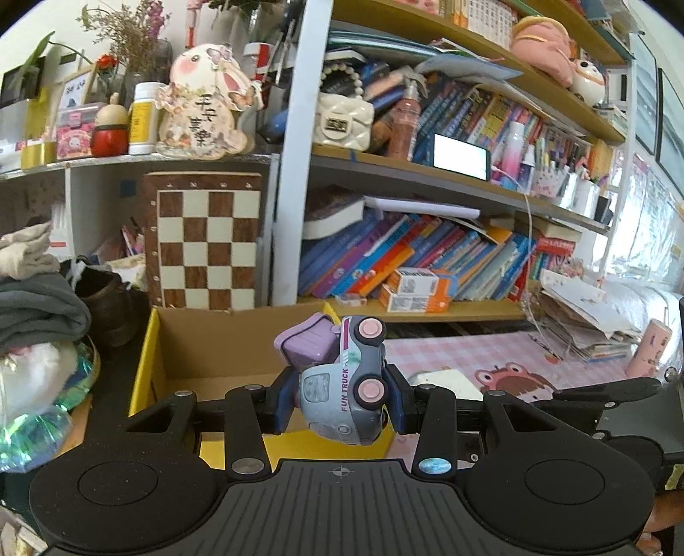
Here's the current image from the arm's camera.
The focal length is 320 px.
- Estimate the camera's range to the spot at pixel (90, 365). A rough figure will do.
- 303 mm
- From this vantage point, how far off is the spot at pixel (527, 166)? A rough figure will do.
- 577 mm
- Of the spot at pixel (572, 72) and the spot at pixel (602, 202), which one is farther from the camera?
- the spot at pixel (602, 202)
- The spot at pixel (139, 128) — depth? A rough figure will do.
- 387 mm
- Can you estimate how far the spot at pixel (572, 72) is from the spot at pixel (90, 365)? A rough figure will do.
- 1044 mm
- How far does the camera sit from the spot at pixel (446, 208)? A rough figure will do.
- 524 mm
- Say the depth of the spot at pixel (414, 368). A rough figure will do.
- 537 mm
- How far is the spot at pixel (602, 202) located from the spot at pixel (527, 166)? A rough figure will do.
- 342 mm
